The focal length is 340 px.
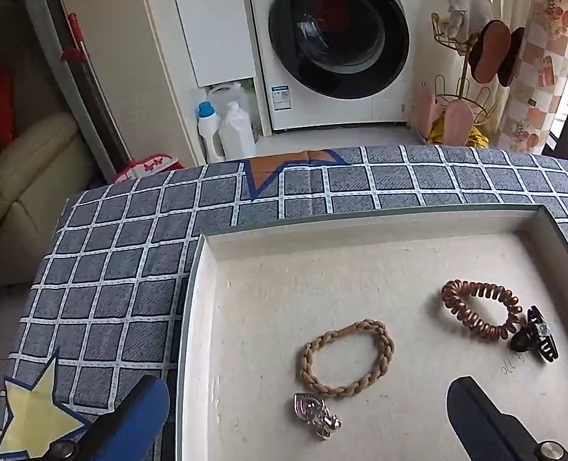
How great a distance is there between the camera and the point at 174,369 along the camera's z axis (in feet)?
0.699

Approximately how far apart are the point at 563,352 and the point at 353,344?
0.162 metres

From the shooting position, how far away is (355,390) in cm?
18.0

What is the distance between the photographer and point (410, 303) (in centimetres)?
21.8

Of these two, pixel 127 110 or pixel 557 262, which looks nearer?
pixel 557 262

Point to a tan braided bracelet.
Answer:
(348, 357)

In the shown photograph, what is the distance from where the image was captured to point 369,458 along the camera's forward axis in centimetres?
15.3

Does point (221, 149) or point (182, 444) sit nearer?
point (182, 444)

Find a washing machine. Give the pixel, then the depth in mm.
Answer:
[337,30], 980 mm

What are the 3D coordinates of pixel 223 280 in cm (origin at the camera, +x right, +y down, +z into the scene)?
(-4.7, 3.8, 25.6)

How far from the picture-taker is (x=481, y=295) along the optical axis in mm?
203

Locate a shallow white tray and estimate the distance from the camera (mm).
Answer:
[201,345], 211 mm

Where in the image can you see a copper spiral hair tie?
[481,310]

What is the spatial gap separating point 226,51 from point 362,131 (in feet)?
2.124

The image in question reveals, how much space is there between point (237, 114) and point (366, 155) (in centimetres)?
97.2

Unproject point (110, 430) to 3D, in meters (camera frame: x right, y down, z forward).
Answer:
(-0.047, 0.050, 0.069)

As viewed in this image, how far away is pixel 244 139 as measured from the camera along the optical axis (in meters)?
1.226

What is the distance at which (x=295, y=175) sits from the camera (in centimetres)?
32.8

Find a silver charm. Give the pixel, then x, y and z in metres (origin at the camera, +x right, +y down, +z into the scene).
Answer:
(315, 415), at (0.017, 0.106, 0.173)

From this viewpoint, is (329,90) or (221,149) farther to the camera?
(221,149)

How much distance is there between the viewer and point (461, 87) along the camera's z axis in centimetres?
110.9

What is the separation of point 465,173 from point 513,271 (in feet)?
0.408
